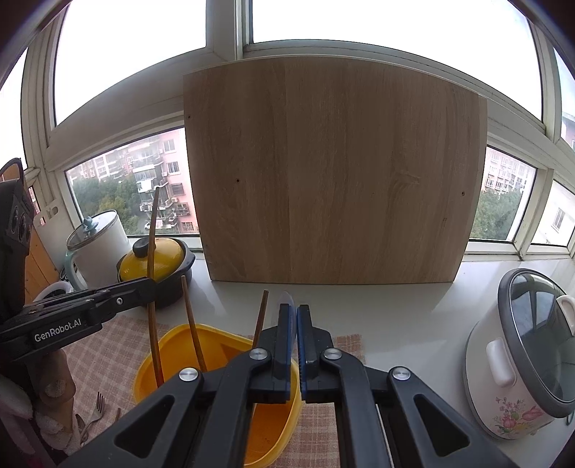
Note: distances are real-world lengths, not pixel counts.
Please give distance of the spot at pixel column 202, row 390 from the spot at pixel column 108, row 216. Answer: ~23.0 inches
Depth of the spot at pixel column 425, row 109 from the viewer? Answer: ~10.7 inches
Depth check: which is nearer the camera, the spot at pixel column 305, row 141 or the spot at pixel column 108, row 216? Answer: The spot at pixel column 305, row 141
How far off is the spot at pixel column 280, row 211 from whoever took this picture? Answer: ~14.7 inches
The spot at pixel column 202, row 390 vs the spot at pixel column 337, row 337, which is nearer the lens? Answer: The spot at pixel column 202, row 390
